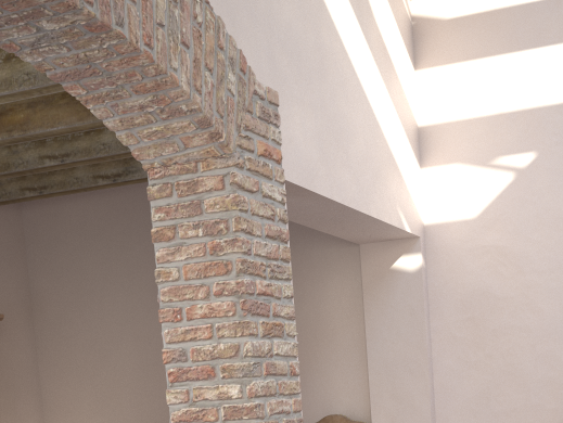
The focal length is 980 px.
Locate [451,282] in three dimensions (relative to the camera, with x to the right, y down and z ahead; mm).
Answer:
(1000, 390, 5939)

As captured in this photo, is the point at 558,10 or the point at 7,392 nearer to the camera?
the point at 558,10

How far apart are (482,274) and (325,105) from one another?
5.14ft

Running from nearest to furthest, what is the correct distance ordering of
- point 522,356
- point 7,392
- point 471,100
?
point 522,356, point 471,100, point 7,392

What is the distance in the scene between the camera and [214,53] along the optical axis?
13.0 feet

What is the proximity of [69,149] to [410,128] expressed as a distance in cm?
190

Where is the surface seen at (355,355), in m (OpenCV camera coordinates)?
(0.44, 0.85, 6.14)

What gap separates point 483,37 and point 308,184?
1.99 metres

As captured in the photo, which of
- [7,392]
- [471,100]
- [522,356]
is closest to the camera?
[522,356]

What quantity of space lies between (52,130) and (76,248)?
1.96 metres

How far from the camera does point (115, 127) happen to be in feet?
13.0

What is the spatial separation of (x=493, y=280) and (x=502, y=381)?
589mm

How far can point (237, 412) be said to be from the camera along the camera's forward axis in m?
3.84

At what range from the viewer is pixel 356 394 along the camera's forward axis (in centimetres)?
610

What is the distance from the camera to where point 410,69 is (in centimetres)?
616

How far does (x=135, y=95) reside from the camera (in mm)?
3803

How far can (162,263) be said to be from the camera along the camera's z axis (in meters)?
4.07

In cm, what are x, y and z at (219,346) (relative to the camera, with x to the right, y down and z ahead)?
(-25, 51, 391)

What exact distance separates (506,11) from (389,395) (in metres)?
2.25

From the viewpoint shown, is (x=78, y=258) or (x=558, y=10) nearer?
(x=558, y=10)

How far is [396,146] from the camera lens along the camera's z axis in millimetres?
5767

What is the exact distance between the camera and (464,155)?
602 cm
